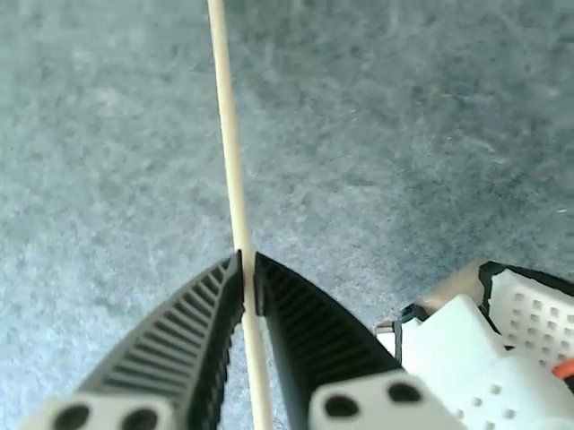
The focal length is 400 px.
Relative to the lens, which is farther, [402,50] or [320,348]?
[402,50]

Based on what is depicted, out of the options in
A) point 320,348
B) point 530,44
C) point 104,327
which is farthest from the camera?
point 104,327

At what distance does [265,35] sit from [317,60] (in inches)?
0.99

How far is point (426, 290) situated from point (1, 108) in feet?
0.785

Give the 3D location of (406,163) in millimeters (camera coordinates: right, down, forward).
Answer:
(60, -27, 200)

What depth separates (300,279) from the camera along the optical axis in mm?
118

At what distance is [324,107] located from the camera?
0.623ft

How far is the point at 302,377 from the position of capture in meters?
0.085

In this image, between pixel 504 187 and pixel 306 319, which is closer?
pixel 306 319

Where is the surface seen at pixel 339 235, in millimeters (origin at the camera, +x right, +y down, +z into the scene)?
(28, 9, 217)

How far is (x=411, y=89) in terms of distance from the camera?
0.610 ft

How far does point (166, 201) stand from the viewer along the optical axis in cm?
21.3

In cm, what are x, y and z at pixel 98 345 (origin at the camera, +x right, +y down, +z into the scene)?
(-11.5, 7.8, 24.8)

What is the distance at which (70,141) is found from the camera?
0.662ft

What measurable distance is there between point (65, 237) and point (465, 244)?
0.710 feet

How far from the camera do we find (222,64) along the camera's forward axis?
15.7 cm

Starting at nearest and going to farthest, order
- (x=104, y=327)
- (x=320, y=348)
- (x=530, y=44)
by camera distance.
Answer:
(x=320, y=348) < (x=530, y=44) < (x=104, y=327)

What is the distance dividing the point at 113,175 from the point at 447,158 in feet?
0.553

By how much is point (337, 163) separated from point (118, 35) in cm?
11.5

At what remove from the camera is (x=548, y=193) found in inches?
8.06

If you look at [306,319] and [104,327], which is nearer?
[306,319]

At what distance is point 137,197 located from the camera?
8.40 inches

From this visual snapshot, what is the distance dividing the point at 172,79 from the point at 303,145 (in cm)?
6.8
